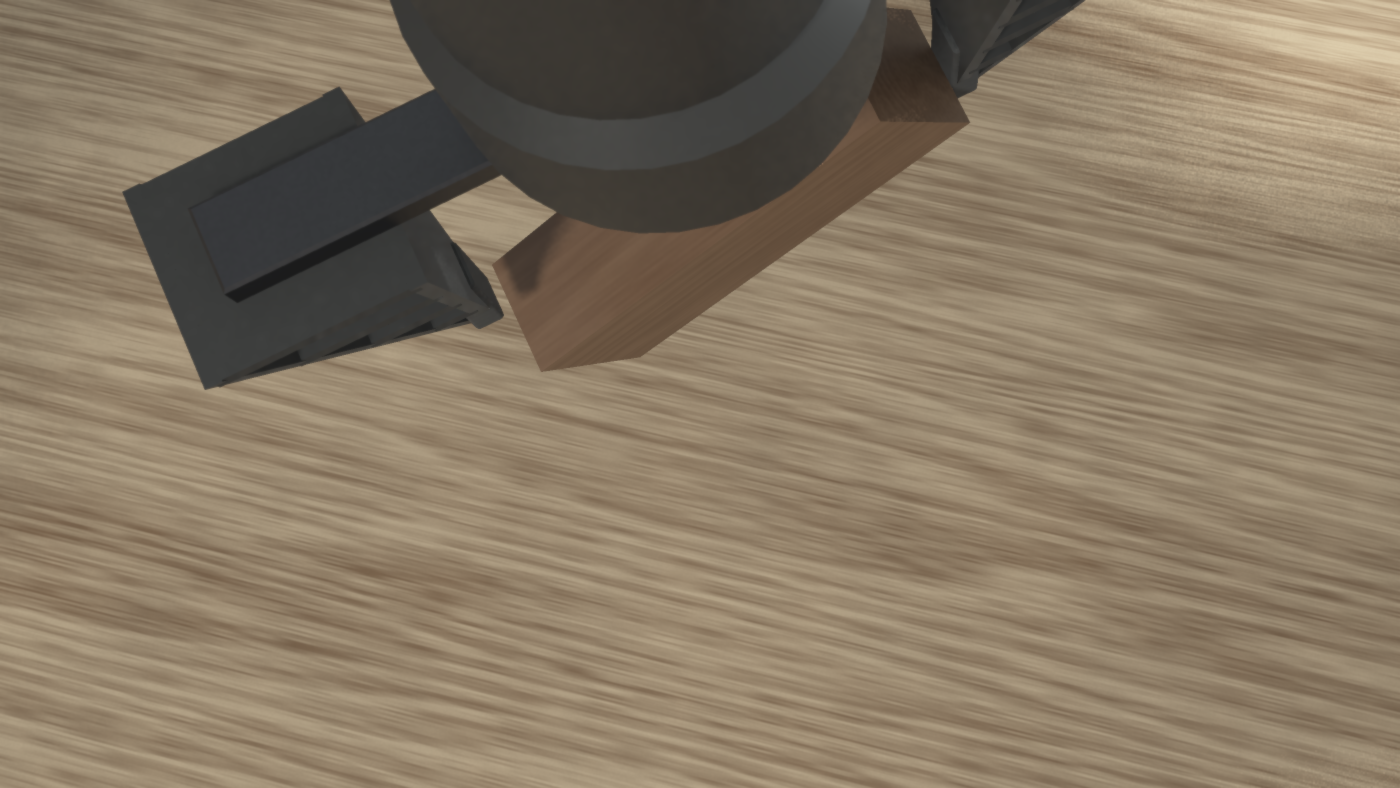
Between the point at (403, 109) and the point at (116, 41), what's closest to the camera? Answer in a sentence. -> Of the point at (403, 109) and the point at (116, 41), the lower depth value goes to the point at (403, 109).
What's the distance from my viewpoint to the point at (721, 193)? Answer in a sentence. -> The distance between the lens and the point at (721, 193) is 21.8 cm.
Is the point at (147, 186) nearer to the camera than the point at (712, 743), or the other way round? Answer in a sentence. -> Between the point at (712, 743) and the point at (147, 186), the lens is nearest to the point at (147, 186).
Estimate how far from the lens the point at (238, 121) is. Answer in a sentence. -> The estimated depth of the point at (238, 121) from the camera is 66.3 cm.
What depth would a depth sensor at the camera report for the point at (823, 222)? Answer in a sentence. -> Measured from the camera, the point at (823, 222) is 31.7 cm away.
